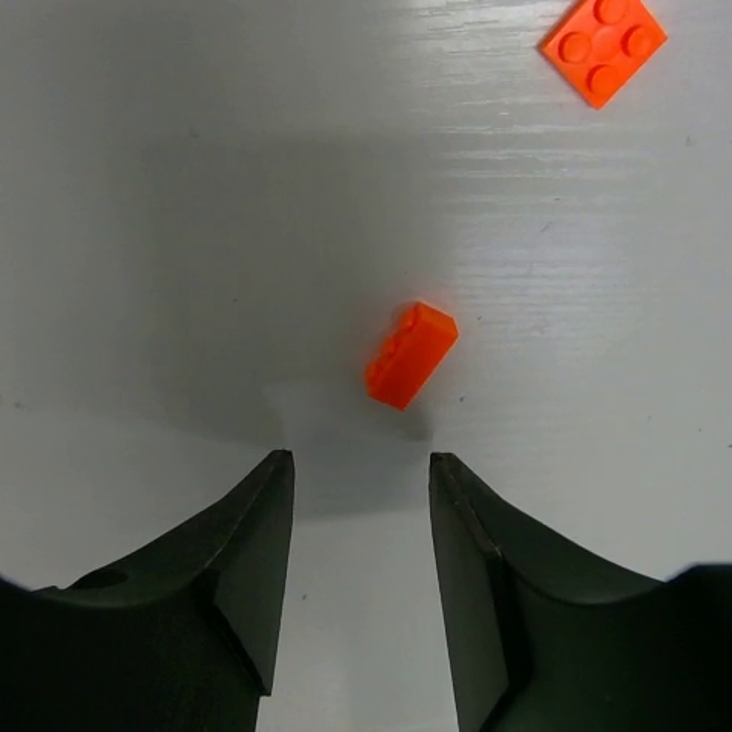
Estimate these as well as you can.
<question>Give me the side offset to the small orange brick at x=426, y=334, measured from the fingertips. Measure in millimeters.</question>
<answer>right by 15</answer>
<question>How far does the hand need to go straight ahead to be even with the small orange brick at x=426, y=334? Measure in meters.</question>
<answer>0.012</answer>
